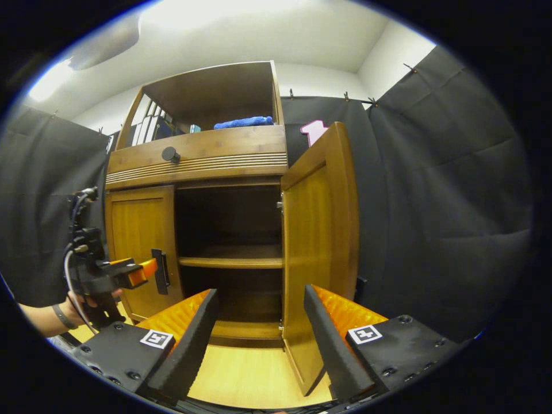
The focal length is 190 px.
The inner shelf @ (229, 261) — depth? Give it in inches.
19.0
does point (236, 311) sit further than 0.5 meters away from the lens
Yes
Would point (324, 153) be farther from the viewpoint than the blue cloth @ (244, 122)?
No
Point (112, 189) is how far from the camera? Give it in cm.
39.7
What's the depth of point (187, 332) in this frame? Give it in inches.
2.7
